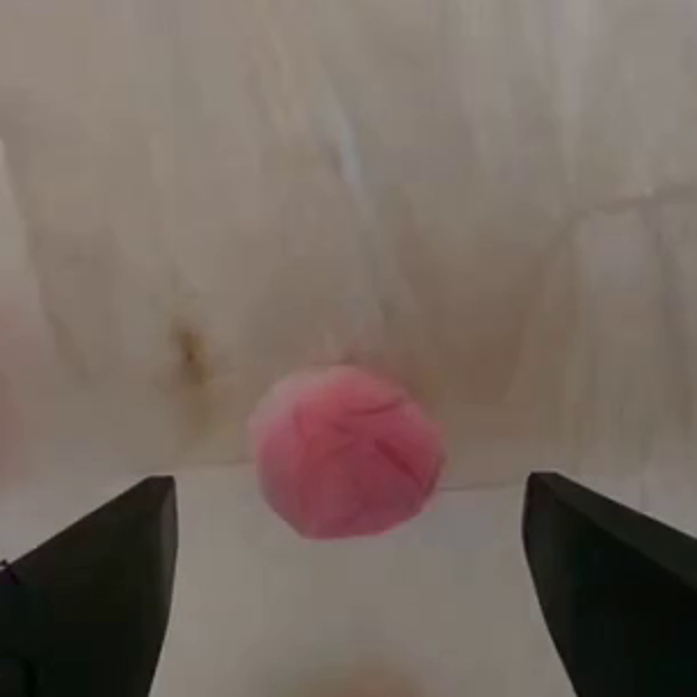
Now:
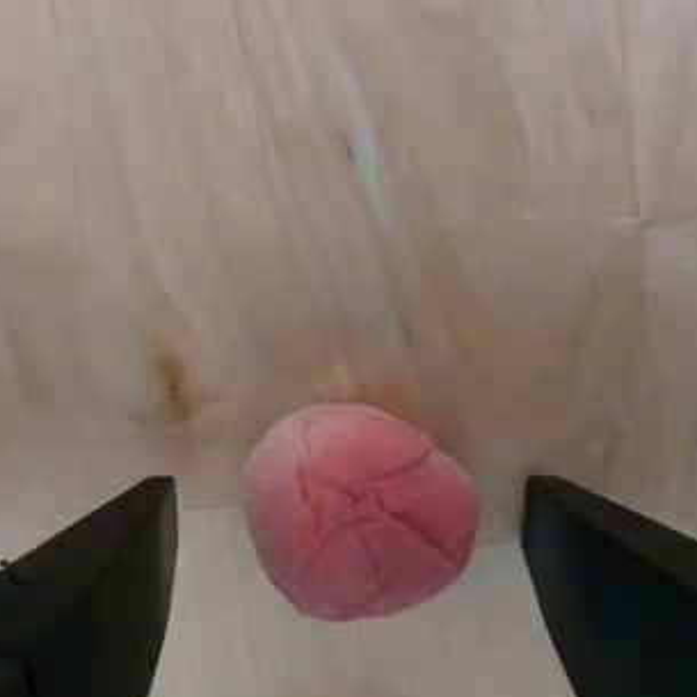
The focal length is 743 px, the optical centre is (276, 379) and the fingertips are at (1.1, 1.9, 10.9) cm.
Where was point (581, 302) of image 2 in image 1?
[524, 282]
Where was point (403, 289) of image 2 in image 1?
[380, 273]
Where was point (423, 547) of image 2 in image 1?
[399, 476]
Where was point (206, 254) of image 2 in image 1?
[220, 246]
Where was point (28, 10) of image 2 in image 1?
[76, 49]
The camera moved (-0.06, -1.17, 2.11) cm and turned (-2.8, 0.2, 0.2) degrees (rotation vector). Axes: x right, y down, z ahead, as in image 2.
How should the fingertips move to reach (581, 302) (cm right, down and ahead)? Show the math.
In image 1: (524, 282)
Lens distortion: small
With the camera's turn undone = (524, 282) rotated by (2.8, -0.2, -0.2) degrees = (523, 244)
Disparity in x = 523 - 581 = -58 px
Pixels from centre = 523 - 276 = 247 px
Depth = (focal length * move right - pixels from centre * move ahead) / disparity = (743 * (-0.06) - 247 * 2.11) / (-58) = (-44.58 - 521.17) / (-58) = -565.75 / (-58) = 9.8 cm
Right of the camera = (x - centre x) * depth / focal length = (581 - 276) * 9.8 / 743 = 4.0 cm
Down from the camera = (y - centre y) * depth / focal length = (302 - 379) * 9.8 / 743 = -1.0 cm
Offset = (right, down, depth) - fingertips = (4.0, -1.0, 9.8) - (1.1, 1.9, 10.9) = (2.9, -2.9, -1.1) cm
Between the fingers? no
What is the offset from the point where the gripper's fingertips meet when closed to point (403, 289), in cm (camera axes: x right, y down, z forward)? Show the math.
In image 1: (380, 273)
Lens distortion: small
With the camera's turn undone = (380, 273) rotated by (2.8, -0.2, -0.2) degrees = (378, 235)
Disparity in y = 235 - 289 = -54 px
Pixels from centre = 235 - 379 = -144 px
Depth = (focal length * move down - pixels from centre * move ahead) / disparity = (743 * (-1.17) - (-144) * 2.11) / (-54) = (-869.31 - (-303.84)) / (-54) = -565.47 / (-54) = 10.5 cm
Right of the camera = (x - centre x) * depth / focal length = (403 - 276) * 10.5 / 743 = 1.8 cm
Down from the camera = (y - centre y) * depth / focal length = (289 - 379) * 10.5 / 743 = -1.3 cm
Offset = (right, down, depth) - fingertips = (1.8, -1.3, 10.5) - (1.1, 1.9, 10.9) = (0.7, -3.2, -0.4) cm
Between the fingers? no
